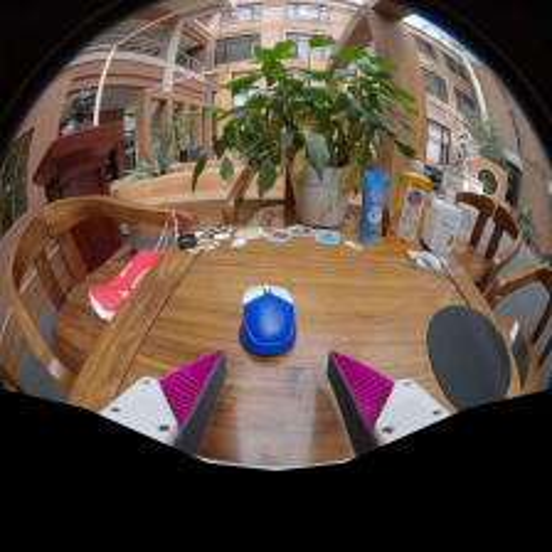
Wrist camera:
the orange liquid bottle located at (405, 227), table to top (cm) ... 18.4
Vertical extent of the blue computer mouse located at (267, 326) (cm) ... 4.0
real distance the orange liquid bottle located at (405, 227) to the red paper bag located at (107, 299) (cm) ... 74.1
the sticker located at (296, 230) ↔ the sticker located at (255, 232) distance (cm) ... 9.6
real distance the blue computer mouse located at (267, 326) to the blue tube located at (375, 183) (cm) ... 34.7
